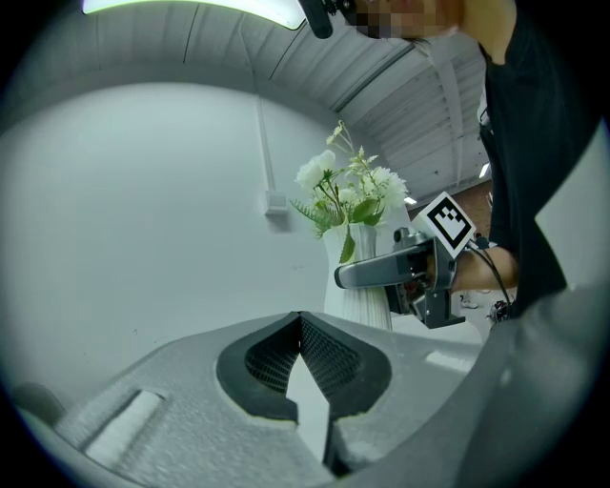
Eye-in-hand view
Query: Please tell me the depth of the spot at (211, 231) as seen from the camera. (Unit: cm)
Result: 28.6
Query: Please tell me the depth of the spot at (321, 344) as seen from the camera. (Unit: cm)
Result: 7.6
Query: Please tell me the depth of the spot at (233, 258) as seen from the camera. (Unit: cm)
Result: 30.8
